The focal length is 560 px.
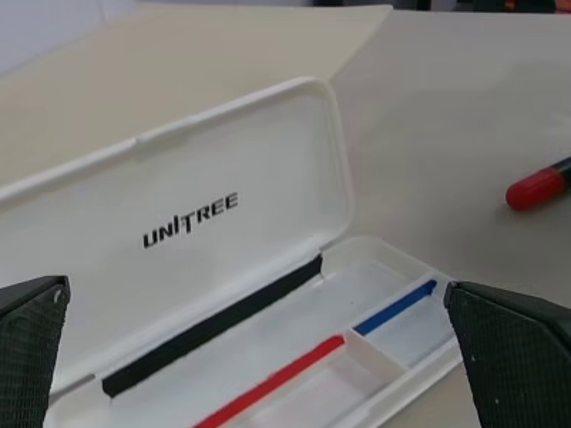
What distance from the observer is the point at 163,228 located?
23.2 centimetres

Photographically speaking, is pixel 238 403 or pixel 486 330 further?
pixel 238 403

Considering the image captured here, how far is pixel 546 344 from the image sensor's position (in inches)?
3.02

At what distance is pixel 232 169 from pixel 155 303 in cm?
6.8

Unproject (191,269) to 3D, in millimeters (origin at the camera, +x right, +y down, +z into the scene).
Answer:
(-42, 25, 249)

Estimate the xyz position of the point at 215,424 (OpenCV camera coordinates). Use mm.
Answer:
(-29, 87, 223)

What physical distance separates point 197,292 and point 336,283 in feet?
0.272

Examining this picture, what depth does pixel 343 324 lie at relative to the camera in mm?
273

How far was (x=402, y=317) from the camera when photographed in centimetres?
27.2

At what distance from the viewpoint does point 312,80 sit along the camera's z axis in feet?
0.891

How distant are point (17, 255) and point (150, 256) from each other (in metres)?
0.056

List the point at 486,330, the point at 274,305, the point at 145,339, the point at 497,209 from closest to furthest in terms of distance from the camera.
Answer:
the point at 486,330
the point at 145,339
the point at 274,305
the point at 497,209

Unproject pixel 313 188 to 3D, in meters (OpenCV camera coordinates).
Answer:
(0.013, -0.013, 0.288)

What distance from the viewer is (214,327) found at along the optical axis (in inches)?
10.19

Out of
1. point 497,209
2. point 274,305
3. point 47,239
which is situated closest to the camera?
point 47,239

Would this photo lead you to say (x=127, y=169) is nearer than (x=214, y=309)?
Yes

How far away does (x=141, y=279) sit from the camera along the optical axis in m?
0.231

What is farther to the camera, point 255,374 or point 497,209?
point 497,209

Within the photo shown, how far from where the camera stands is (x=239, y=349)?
10.28 inches

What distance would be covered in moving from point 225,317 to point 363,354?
65 mm

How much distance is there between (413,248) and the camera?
328mm

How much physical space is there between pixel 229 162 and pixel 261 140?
0.065 ft

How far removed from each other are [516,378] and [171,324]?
0.615ft
